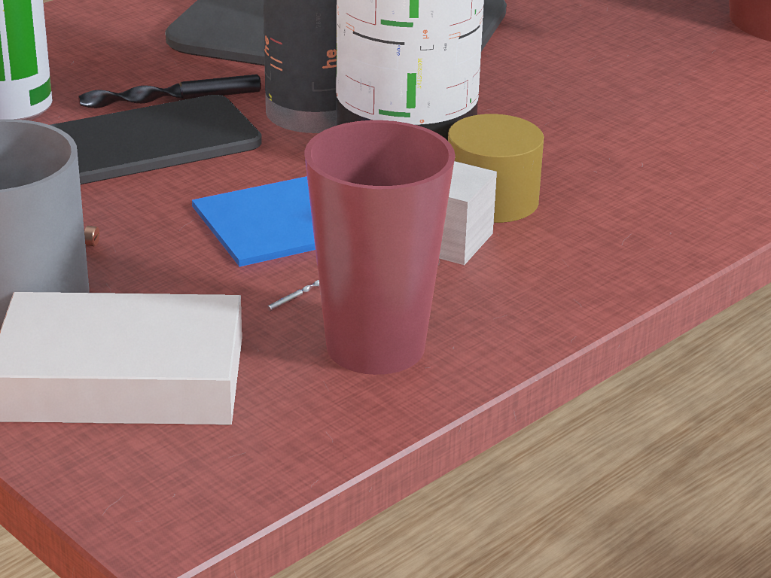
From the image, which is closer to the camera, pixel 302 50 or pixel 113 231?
pixel 113 231

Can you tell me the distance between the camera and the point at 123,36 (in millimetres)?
1186

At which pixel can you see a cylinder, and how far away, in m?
[504,156], 0.943 m

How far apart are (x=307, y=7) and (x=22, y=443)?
36.4 cm

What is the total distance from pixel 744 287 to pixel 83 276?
37.4cm

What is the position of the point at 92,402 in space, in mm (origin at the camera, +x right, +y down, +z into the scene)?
(-139, 54, 784)

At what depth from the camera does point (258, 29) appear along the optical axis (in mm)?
1176

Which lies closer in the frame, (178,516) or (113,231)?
(178,516)

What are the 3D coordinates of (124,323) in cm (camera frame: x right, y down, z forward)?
(-12.9, 1.7, 81.6)

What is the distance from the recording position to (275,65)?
1047 mm

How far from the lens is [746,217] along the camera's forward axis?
97.8cm

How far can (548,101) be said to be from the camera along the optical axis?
1.11 meters

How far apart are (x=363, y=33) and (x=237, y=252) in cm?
15.2

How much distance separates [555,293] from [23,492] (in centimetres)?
31.2

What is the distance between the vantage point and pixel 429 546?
2.05 metres

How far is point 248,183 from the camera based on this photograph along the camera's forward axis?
3.284 feet

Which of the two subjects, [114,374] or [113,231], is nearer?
[114,374]

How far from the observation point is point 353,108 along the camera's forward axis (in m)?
0.99
